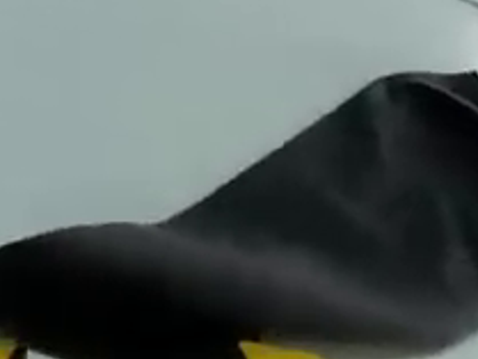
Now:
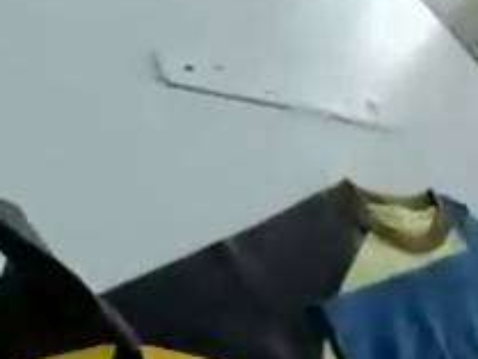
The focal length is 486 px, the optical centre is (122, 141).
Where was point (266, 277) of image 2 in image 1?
out of view
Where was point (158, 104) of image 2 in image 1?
out of view
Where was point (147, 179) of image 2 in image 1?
[395, 21]
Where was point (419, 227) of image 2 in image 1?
out of view
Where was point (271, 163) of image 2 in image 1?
out of view
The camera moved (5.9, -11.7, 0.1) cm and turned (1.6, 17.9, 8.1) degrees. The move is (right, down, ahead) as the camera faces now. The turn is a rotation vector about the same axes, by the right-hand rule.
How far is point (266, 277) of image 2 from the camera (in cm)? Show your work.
Same point in image 1: out of view, so can't triangulate
Estimated depth ~ 28.7 cm
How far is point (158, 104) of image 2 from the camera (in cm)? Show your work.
Same point in image 1: out of view, so can't triangulate
Estimated depth ~ 39.3 cm
